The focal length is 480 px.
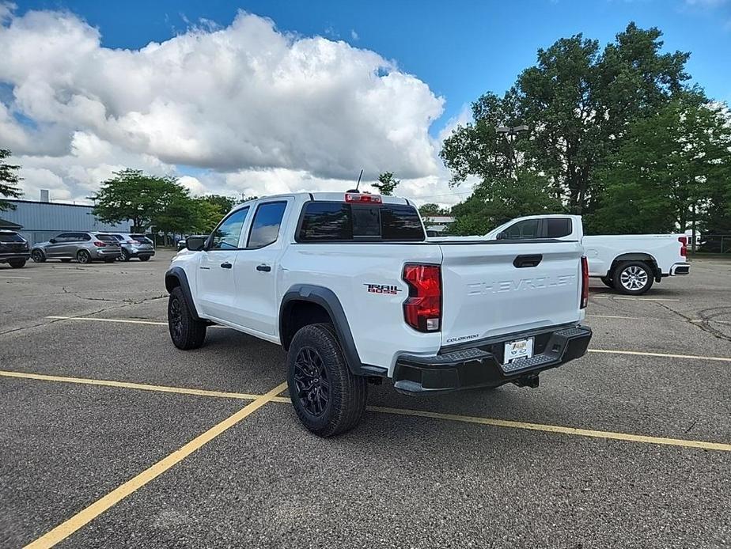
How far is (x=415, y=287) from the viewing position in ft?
9.32

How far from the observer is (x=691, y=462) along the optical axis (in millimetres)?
3111

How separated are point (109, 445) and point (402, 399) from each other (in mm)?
2298

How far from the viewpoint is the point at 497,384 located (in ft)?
9.99

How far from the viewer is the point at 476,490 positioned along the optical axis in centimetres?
280

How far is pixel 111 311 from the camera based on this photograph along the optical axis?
353 inches

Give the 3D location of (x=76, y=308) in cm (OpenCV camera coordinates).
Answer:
(-557, 65, 929)

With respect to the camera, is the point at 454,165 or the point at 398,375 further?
the point at 454,165

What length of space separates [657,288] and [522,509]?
11735mm

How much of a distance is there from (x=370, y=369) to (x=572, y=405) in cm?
210

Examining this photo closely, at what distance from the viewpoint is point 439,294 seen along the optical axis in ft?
9.32

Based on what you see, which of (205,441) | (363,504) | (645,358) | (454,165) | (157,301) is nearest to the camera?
(363,504)

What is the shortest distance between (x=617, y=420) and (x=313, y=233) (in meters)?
2.91

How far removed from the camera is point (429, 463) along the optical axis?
312 cm

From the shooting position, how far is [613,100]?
35.5m

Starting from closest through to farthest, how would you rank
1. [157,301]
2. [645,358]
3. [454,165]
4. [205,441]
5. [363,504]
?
[363,504] → [205,441] → [645,358] → [157,301] → [454,165]

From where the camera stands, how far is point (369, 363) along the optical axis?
309cm

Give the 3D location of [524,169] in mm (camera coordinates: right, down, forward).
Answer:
(11335, -7489, 34478)

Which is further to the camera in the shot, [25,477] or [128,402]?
[128,402]

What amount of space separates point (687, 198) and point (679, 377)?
28908 mm

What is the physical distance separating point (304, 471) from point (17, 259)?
2140 centimetres

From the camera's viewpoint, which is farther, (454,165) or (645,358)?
(454,165)

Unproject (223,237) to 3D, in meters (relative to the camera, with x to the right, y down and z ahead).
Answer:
(-1.54, -0.40, 5.23)
